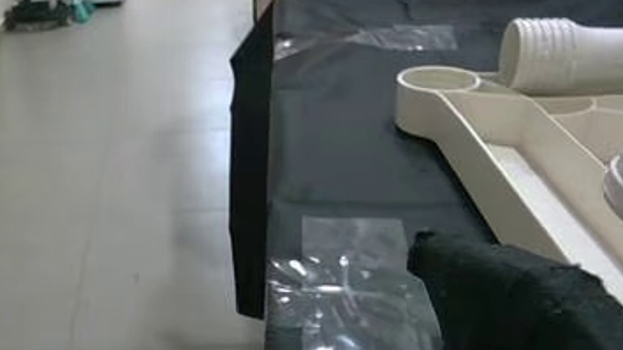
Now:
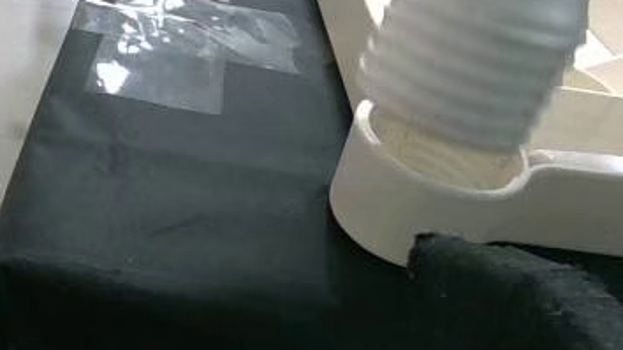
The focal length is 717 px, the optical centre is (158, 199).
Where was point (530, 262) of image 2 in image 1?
on the gripper
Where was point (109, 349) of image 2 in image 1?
out of view
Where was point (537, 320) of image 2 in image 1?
on the gripper
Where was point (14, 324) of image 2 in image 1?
out of view
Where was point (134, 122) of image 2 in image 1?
out of view
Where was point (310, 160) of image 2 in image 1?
out of view
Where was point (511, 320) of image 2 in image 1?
on the gripper
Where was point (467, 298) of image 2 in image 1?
on the gripper
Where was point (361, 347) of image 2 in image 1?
out of view
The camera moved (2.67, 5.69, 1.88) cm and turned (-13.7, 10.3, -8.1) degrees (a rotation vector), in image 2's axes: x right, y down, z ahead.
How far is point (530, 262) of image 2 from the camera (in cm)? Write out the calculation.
In image 1: it moves with the camera, so can't triangulate
Depth ≈ 8.4 cm
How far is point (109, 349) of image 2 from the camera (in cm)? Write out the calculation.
In image 1: out of view, so can't triangulate
Depth ≈ 21.4 cm
